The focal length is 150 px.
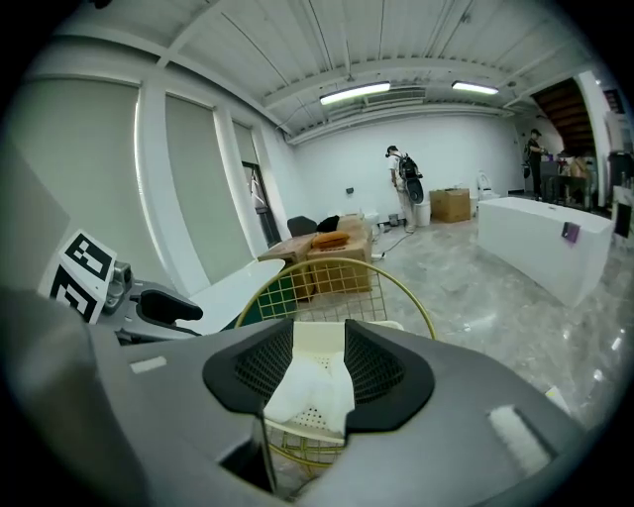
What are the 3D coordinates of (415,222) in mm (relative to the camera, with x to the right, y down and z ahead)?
(1953, -475, 2655)

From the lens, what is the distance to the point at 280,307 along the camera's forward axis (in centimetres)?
113.2

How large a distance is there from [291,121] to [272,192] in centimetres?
178.6

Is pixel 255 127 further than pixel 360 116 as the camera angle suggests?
No

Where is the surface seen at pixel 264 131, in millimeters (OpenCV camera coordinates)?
(-903, -1941, 2079)

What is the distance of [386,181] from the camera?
9.901ft

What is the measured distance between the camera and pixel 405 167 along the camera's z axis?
208.3cm

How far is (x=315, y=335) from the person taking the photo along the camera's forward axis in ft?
1.25

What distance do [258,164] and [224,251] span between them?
1627 millimetres

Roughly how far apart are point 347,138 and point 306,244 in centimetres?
289.1

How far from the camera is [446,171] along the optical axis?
99.32 inches

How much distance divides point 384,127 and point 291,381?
4051mm

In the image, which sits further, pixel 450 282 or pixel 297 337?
pixel 450 282

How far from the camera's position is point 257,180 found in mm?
2275

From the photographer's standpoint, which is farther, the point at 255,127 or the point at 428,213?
the point at 428,213

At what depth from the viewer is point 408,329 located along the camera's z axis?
2.712 ft

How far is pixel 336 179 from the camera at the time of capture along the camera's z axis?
3.29 meters

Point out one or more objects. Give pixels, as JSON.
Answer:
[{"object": "towel", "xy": [315, 387]}]
